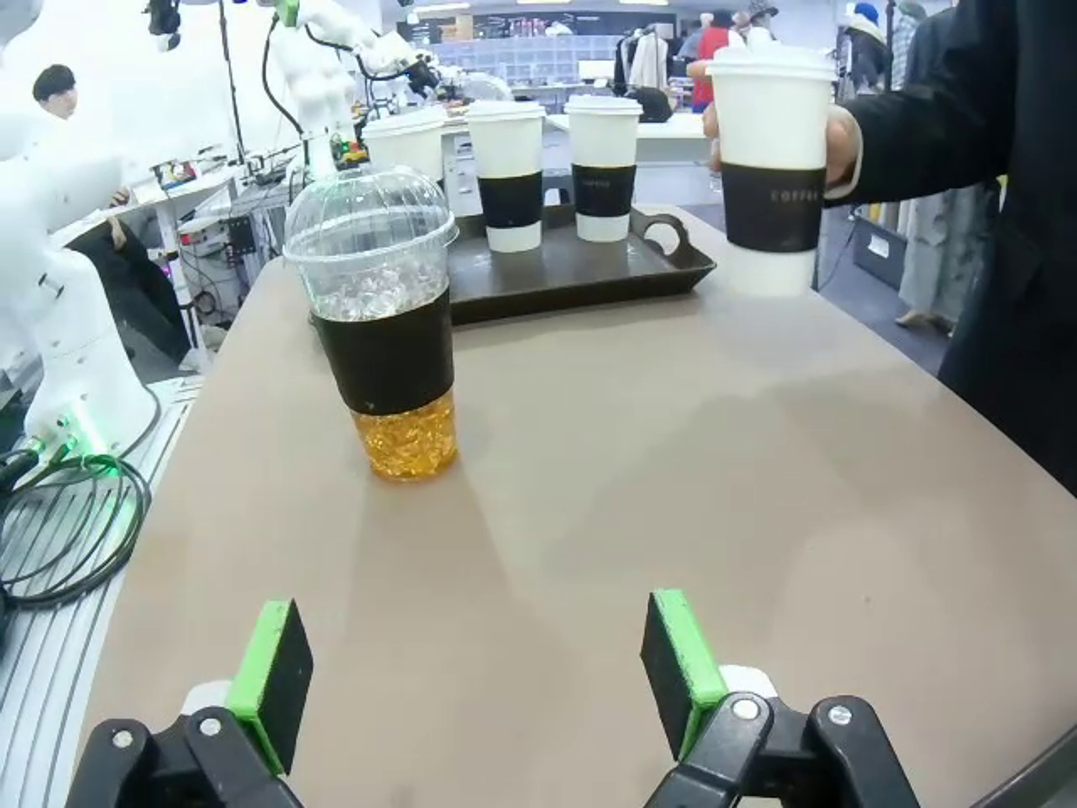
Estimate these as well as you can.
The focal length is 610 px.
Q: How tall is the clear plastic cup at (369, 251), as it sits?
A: 6.8 inches
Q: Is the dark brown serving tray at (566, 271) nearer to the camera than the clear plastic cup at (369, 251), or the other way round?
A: the clear plastic cup
